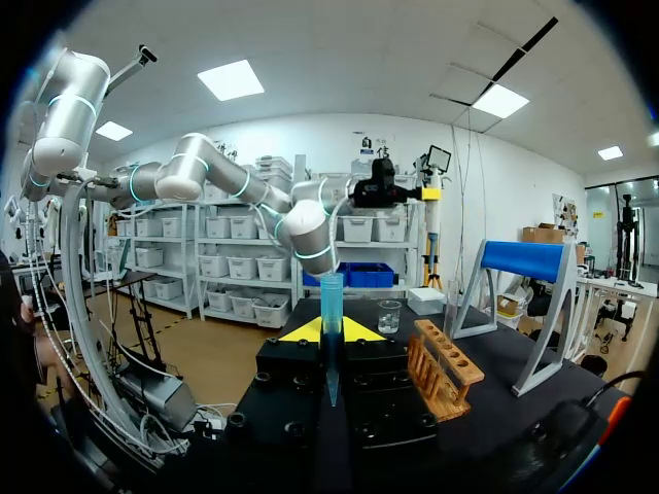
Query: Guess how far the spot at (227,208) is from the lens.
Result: 250.5 cm
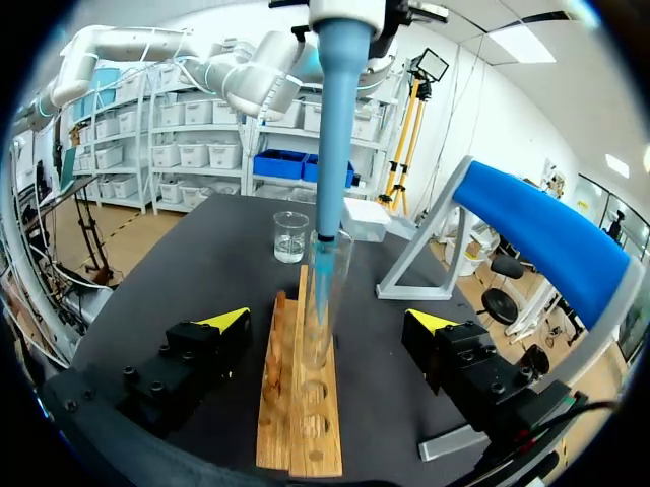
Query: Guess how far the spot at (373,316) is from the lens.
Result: 32.7 cm
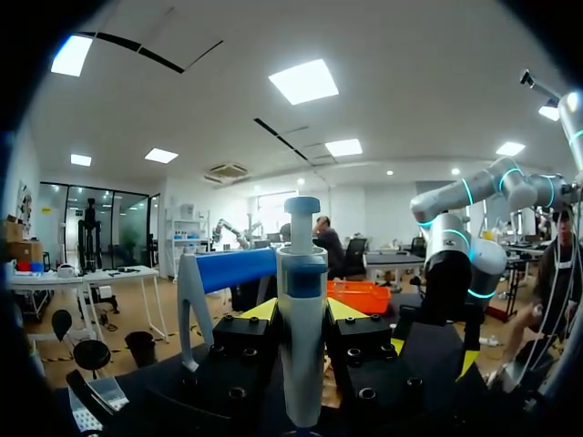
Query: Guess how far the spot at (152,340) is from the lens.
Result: 98.7 cm
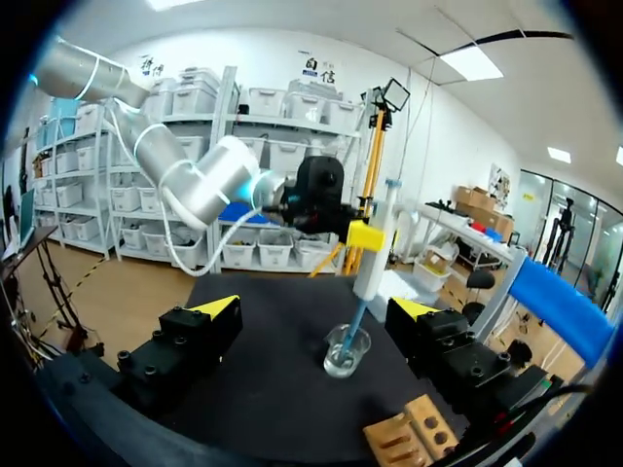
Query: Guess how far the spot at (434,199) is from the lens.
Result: 270.0 cm
